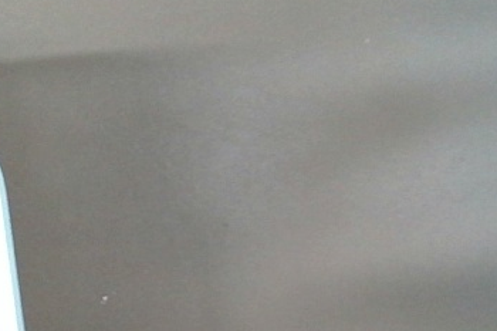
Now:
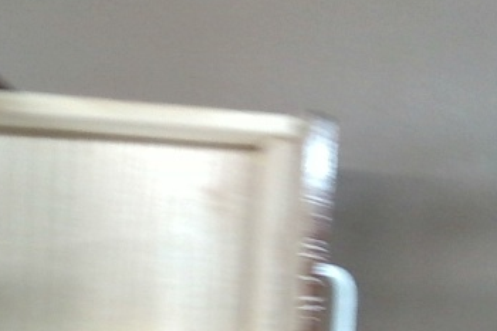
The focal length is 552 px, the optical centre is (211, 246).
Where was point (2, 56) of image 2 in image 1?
out of view
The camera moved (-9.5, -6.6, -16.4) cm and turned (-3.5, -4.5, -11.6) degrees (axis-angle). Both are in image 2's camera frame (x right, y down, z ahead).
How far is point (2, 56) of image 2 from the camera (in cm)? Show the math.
Same point in image 1: out of view, so can't triangulate
Depth ≈ 43.6 cm
